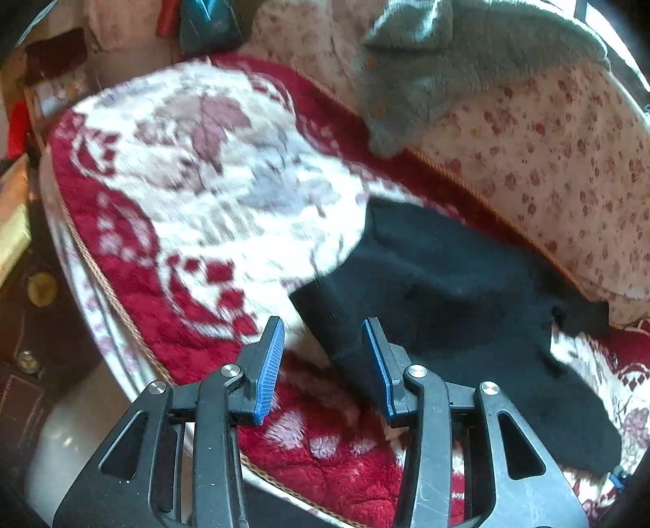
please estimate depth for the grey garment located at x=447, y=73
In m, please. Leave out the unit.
0.300
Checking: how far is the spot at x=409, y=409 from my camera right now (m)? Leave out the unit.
0.063
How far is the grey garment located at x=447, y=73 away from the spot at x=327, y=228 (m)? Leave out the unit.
0.368
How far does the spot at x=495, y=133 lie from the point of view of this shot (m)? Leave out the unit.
0.334
